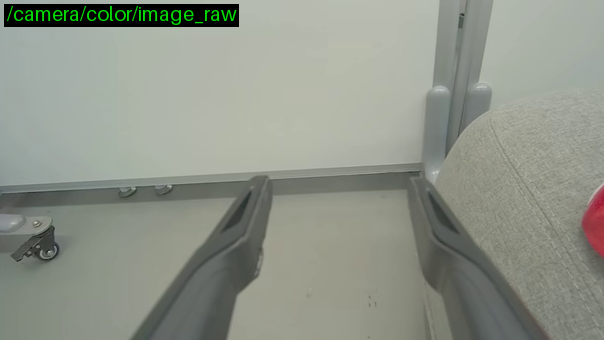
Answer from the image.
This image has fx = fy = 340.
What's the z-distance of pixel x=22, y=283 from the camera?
63.4 centimetres.
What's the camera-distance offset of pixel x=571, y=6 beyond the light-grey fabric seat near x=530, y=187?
23.8 centimetres.
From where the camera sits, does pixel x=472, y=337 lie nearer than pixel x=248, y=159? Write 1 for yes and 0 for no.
1
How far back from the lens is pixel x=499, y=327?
6.1 centimetres.
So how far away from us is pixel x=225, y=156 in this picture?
66.8 centimetres.
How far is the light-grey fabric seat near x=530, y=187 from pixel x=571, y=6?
41.9 centimetres.
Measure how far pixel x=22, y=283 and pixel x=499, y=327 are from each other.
80.2 centimetres.
